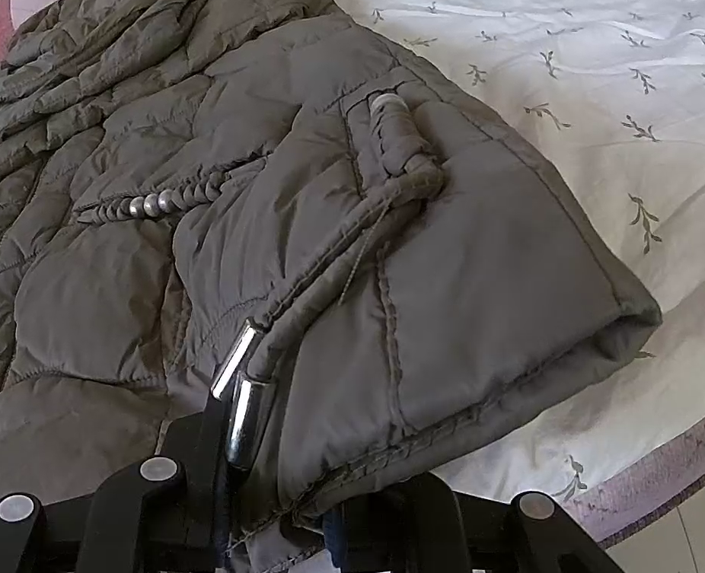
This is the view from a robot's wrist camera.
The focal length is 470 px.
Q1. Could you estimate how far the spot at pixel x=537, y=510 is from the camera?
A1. Approximately 2.9 in

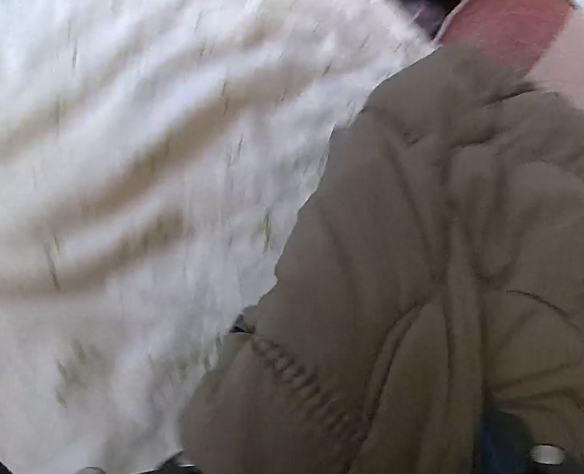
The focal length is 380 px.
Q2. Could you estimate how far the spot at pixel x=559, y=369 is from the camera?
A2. Approximately 4.4 in

